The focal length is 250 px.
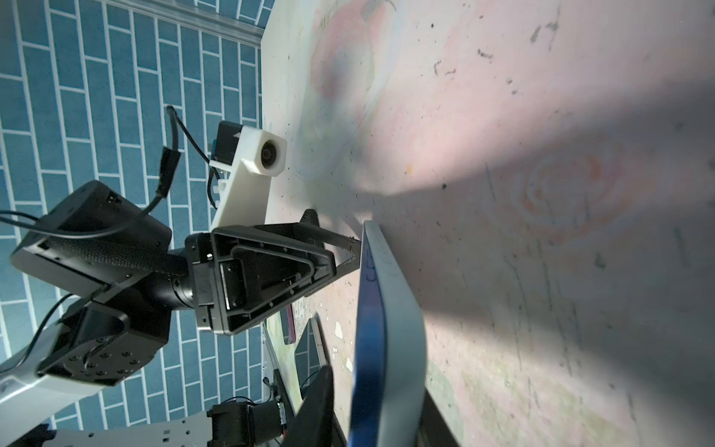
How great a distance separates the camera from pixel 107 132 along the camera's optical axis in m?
0.540

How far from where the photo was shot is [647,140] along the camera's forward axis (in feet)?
0.245

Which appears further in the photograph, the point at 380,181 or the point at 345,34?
the point at 345,34

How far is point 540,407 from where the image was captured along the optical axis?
10.4cm

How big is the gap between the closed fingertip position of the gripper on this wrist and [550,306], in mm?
78

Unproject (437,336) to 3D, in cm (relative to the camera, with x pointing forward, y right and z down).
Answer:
(15.1, 4.4, 5.8)

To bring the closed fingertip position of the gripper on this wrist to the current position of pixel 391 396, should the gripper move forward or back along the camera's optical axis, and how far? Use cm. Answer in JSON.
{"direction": "back", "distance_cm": 3.5}

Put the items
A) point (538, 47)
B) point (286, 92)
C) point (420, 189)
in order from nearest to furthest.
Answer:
point (538, 47) < point (420, 189) < point (286, 92)

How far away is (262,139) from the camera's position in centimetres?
17.8

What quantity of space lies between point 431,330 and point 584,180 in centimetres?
10.5

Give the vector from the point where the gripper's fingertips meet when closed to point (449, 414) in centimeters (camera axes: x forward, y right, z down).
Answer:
(5.2, 5.1, 4.8)

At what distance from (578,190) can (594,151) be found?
13mm

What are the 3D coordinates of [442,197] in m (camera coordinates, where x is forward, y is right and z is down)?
(0.142, 0.045, -0.019)

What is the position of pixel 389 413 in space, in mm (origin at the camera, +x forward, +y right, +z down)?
(59, 6, 39)

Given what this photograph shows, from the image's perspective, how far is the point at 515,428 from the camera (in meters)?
0.113

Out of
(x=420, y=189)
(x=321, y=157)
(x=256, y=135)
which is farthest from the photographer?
(x=321, y=157)

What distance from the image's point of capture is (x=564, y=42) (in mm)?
91

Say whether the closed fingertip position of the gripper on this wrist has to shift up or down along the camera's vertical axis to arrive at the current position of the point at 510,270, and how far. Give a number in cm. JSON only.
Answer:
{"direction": "up", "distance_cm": 3.5}

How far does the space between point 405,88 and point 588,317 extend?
0.489ft

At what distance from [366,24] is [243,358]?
33.41 inches

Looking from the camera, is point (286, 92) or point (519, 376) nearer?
point (519, 376)

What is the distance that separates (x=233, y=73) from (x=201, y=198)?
0.307 m

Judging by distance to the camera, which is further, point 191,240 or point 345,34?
point 345,34

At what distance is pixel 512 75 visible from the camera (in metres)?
0.107

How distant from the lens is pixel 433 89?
0.145 metres

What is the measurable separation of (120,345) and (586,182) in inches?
11.80

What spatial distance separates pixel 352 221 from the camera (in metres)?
0.239
